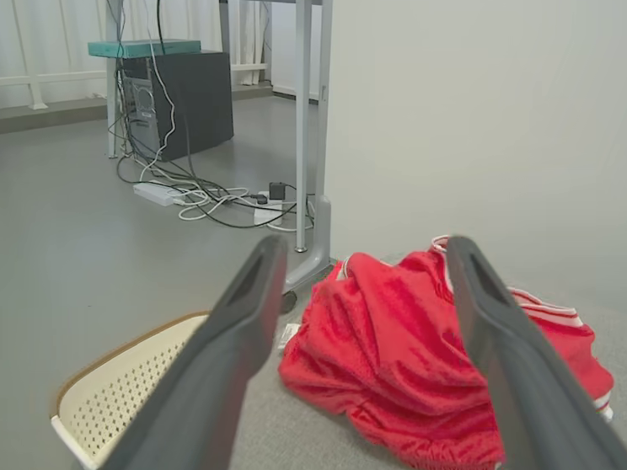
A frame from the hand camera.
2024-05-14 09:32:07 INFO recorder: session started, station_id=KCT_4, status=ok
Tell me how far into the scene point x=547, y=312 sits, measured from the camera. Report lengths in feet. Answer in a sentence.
Measured from the camera, point x=547, y=312 is 1.0 ft away.
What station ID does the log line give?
KCT_4
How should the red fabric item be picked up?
Pinch a raised fold and lift gently.
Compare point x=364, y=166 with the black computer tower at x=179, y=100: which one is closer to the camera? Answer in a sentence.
Comparing how far point x=364, y=166 and the black computer tower at x=179, y=100 are from the camera, the nearer is point x=364, y=166.
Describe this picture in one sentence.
Two dark gripper fingers are in front of a crumpled red garment with white trim, with a cream perforated basket beside it and a computer and tangled cables on the grey floor behind.
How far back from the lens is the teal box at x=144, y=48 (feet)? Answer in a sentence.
Looking through the camera, the teal box at x=144, y=48 is about 5.5 ft away.
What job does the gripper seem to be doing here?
It seems to be about to pick up the red cloth, perhaps to put it in the basket.
